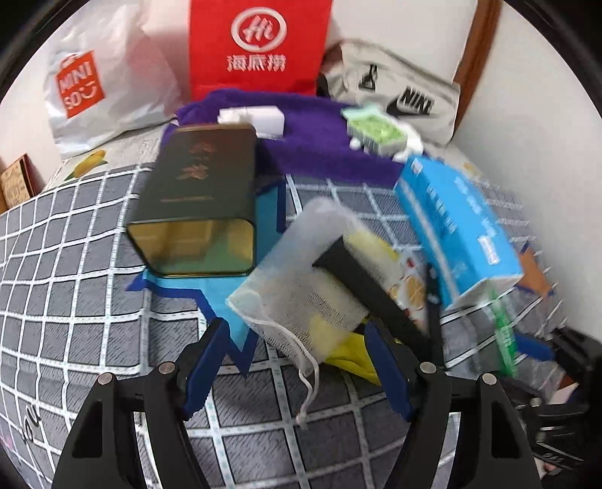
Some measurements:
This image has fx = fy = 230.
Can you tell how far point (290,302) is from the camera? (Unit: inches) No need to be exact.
That's 5 in.
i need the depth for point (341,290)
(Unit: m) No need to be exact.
0.13 m.
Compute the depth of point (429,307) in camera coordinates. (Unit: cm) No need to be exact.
About 16 cm from the camera.
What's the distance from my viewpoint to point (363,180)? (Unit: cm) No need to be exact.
Approximately 24 cm.
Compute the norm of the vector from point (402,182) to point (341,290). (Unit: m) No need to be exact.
~0.17 m
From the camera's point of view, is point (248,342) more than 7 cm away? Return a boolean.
true
